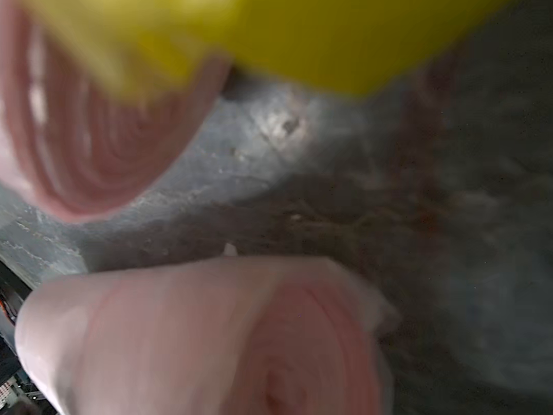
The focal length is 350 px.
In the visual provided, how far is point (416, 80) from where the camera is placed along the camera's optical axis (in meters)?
0.05

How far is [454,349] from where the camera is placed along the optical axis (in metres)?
0.07

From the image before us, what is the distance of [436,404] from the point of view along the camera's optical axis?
82 millimetres

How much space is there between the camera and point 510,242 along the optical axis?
0.195 ft

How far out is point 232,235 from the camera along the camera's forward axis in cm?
8.8

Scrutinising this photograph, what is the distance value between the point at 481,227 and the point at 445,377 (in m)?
0.03

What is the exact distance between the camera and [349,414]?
0.07m

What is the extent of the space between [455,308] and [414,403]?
3.0 cm

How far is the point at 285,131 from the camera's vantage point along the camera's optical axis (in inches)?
2.62

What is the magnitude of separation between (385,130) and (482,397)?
5.1cm

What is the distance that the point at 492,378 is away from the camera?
0.238 feet

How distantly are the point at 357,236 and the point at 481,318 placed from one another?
22 mm

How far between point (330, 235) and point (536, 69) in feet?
0.12

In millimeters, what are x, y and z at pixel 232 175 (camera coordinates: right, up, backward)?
(-11, 7, -78)

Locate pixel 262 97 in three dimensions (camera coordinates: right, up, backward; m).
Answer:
(-0.003, 0.019, -0.065)

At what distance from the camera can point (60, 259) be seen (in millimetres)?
170

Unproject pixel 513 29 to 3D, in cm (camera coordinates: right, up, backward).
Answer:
(2.5, 1.8, -4.8)
